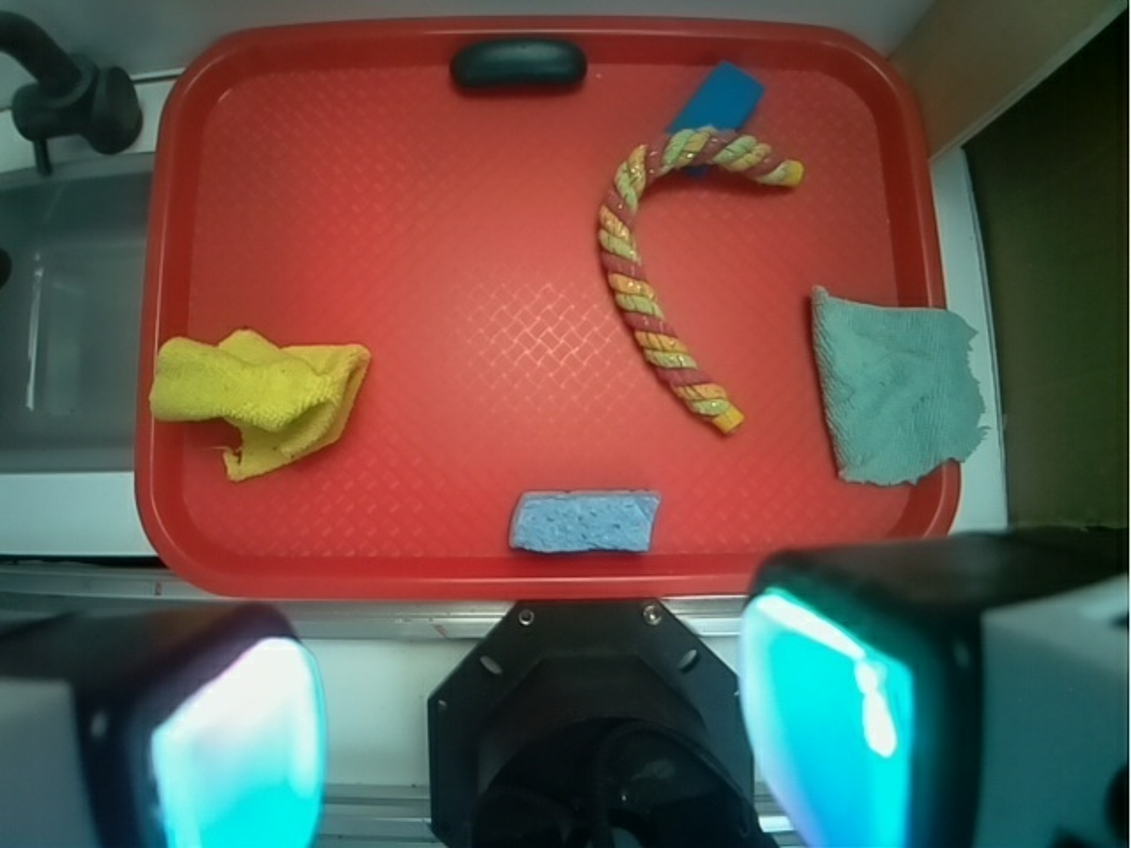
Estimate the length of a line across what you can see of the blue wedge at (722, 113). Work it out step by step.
Physical size ≈ 3.4 cm
Edge pixels: (695, 91), (741, 128)
Size in the image = √((741 - 695)² + (128 - 91)²) = 59 px
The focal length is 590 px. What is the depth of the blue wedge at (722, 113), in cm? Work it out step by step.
Distance from the camera = focal length × physical size / size in the image = 590 × 3.4 / 59 = 34.0 cm
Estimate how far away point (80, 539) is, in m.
0.304
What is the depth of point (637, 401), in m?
0.315
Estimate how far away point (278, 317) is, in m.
0.316
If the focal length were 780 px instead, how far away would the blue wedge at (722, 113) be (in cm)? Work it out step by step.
Distance from the camera = focal length × physical size / size in the image = 780 × 3.4 / 59 = 44.9 cm
